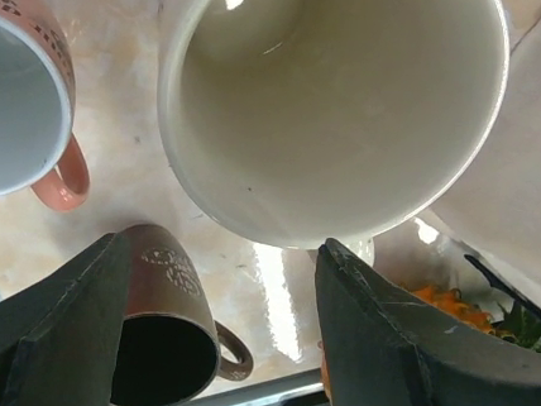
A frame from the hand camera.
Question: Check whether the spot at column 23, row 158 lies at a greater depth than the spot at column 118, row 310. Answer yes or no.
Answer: Yes

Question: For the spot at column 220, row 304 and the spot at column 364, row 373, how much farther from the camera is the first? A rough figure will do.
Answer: 26cm

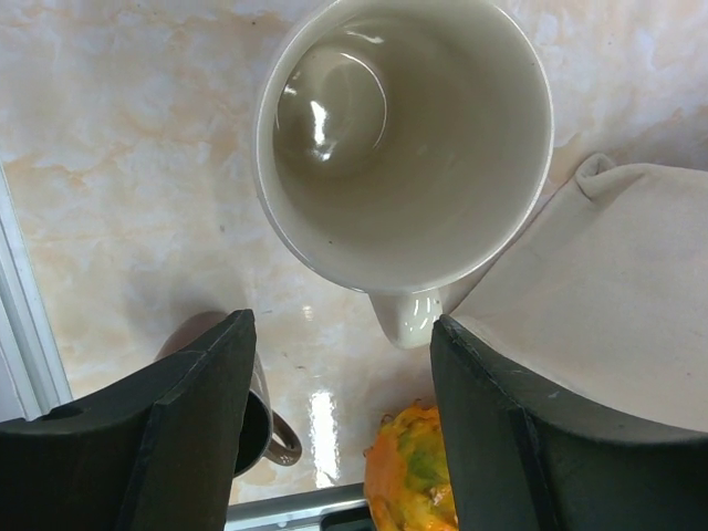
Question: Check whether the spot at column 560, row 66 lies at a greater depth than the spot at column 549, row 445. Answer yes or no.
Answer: Yes

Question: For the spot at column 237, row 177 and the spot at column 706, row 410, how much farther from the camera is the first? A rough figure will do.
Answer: 6cm

